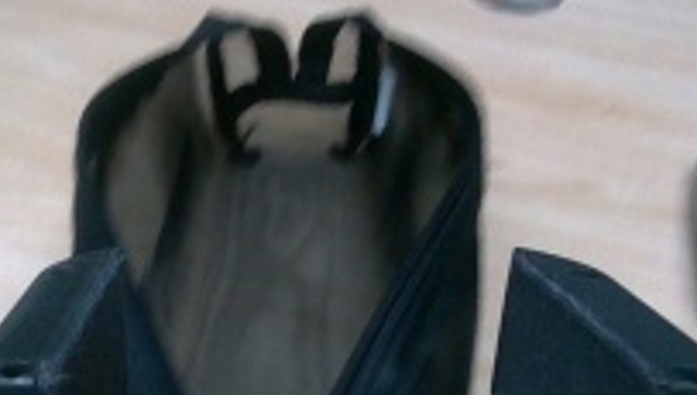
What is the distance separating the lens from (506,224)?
286mm

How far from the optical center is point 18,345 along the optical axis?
69 mm

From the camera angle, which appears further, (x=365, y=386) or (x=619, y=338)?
(x=365, y=386)

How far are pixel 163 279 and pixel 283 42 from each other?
0.098 meters

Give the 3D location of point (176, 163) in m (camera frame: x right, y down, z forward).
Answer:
(-0.059, -0.012, 0.252)

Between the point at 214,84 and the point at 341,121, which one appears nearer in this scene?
the point at 214,84

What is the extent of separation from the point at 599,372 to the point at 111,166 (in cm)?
12.7

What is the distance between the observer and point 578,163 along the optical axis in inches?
12.61

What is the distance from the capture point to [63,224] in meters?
0.268

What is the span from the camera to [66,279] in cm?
8.5

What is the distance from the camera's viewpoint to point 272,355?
227mm

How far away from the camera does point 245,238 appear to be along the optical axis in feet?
0.883

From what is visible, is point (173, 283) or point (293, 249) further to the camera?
point (293, 249)

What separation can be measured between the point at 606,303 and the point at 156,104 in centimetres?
16.2

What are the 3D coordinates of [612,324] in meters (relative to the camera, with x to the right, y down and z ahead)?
(0.028, 0.014, 0.083)

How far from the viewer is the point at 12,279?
0.244 m

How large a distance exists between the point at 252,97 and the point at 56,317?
0.221 metres
